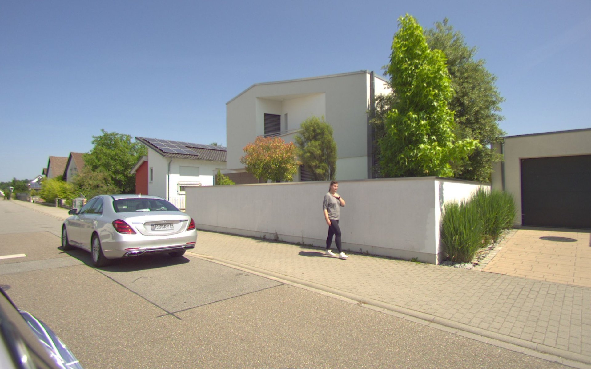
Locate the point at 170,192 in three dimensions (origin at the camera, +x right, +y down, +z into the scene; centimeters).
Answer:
(-948, 65, 2420)

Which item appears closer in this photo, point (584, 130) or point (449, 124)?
point (449, 124)

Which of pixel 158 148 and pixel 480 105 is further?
pixel 158 148

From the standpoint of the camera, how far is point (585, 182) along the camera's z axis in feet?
30.5

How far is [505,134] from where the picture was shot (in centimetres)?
956

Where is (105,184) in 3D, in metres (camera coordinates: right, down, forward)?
(-20.95, 0.15, 34.70)

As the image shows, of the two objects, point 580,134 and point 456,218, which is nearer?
point 456,218

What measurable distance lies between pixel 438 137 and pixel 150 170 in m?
24.9

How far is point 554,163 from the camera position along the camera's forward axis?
983 centimetres

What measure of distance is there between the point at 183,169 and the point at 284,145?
1549 centimetres

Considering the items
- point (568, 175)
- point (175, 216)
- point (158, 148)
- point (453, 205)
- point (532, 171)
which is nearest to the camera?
point (175, 216)

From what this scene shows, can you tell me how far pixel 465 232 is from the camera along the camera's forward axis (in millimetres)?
6190

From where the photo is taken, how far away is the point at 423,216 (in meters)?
6.40

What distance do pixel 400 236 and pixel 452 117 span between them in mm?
2823

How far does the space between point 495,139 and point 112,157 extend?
44095 mm

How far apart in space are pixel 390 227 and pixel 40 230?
16.2 m

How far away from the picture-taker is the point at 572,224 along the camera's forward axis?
9506mm

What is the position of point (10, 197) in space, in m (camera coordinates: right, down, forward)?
(-71.94, 3.60, 78.64)

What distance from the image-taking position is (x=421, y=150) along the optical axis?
6.80 m

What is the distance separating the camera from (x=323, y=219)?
23.5 feet

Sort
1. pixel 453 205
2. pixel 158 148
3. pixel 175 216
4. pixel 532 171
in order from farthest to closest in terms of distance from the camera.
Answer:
pixel 158 148 → pixel 532 171 → pixel 453 205 → pixel 175 216

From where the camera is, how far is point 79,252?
7.78 m

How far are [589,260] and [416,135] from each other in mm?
4184
